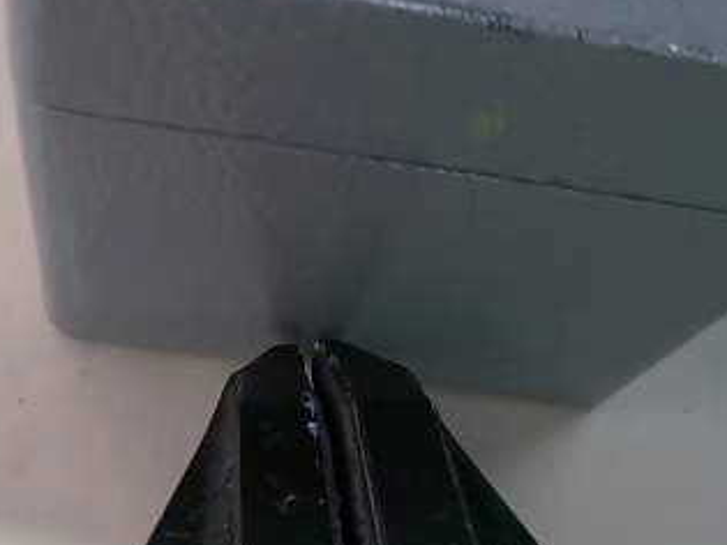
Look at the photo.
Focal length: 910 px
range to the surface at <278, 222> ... 7.8 cm
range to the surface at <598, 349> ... 10.0 cm
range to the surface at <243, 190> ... 7.4 cm
